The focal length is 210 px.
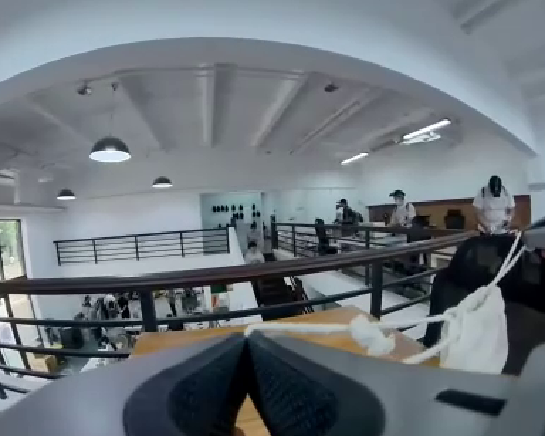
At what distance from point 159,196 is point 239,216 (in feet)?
8.048

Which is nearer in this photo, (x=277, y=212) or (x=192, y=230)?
(x=192, y=230)

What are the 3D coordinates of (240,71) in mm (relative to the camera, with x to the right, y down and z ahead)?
(-481, -2484, 3220)

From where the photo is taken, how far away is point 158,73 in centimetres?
275.3

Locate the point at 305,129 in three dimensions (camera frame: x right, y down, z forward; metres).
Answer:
(0.936, -2.402, 5.669)

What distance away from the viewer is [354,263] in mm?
1148

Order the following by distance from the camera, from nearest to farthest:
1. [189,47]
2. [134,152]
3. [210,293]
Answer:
[189,47] < [134,152] < [210,293]

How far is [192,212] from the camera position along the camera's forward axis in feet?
19.772

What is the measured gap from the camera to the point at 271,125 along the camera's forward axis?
16.817 ft

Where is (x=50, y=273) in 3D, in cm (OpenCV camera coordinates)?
(-651.0, 158.2, 422.4)

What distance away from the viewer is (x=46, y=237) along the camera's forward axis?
4229mm

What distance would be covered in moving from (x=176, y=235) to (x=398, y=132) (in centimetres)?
689.4

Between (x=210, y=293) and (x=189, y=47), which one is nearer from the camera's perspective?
(x=189, y=47)

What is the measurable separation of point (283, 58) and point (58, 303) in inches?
296.41

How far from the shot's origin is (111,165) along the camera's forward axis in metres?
4.963

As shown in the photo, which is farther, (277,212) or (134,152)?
(277,212)

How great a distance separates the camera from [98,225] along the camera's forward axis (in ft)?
16.553

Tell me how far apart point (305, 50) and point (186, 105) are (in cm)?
369.1

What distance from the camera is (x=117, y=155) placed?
217.1cm

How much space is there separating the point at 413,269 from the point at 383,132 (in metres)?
4.332

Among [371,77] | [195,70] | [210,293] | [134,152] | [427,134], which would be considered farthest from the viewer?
[210,293]

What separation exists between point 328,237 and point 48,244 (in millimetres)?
7772

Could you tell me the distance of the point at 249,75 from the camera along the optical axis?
3347 millimetres
